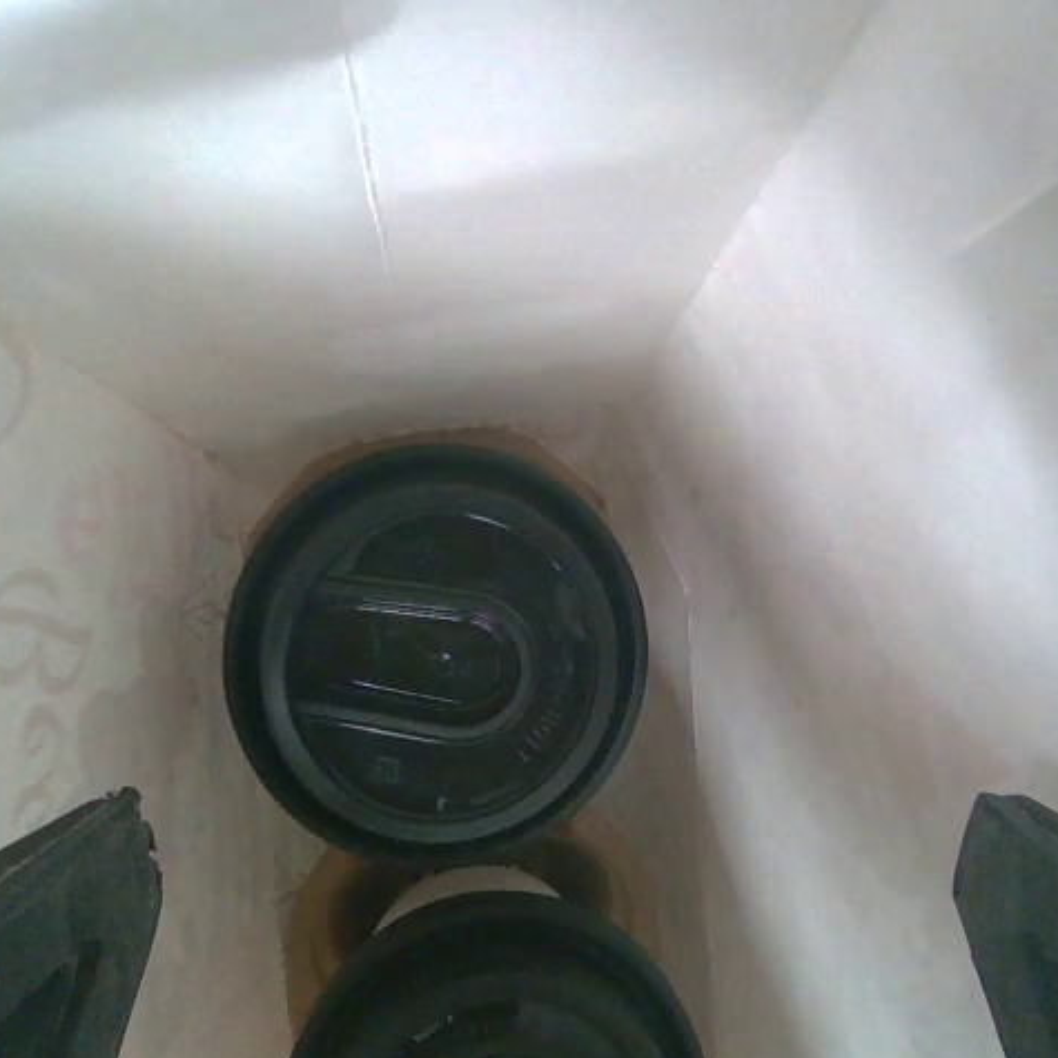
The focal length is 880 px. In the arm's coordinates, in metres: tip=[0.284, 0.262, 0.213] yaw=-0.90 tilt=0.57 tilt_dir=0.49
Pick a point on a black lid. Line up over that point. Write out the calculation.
Black lid: pixel (435, 635)
Where the gripper would land: (511, 745)
Gap right in the image ≈ -0.015 m
Gap up in the image ≈ 0.022 m
Image right, in the arm's axes = (cos(yaw), sin(yaw)) = (cos(-0.90), sin(-0.90)) = (0.622, -0.783)
Image up, in the arm's axes = (-sin(yaw), cos(yaw)) = (0.783, 0.622)
Move = gap right × image right + gap up × image up = -0.015 × (0.622, -0.783) + 0.022 × (0.783, 0.622) = (0.008, 0.025) m
New position = tip + move = (0.284, 0.262) + (0.008, 0.025) = (0.292, 0.287) m
Distance to move = √(0.008² + 0.025²) = 0.026 m
Lined up to begin with (within 0.02 m)? 0.026 ≥ 0.02, so no
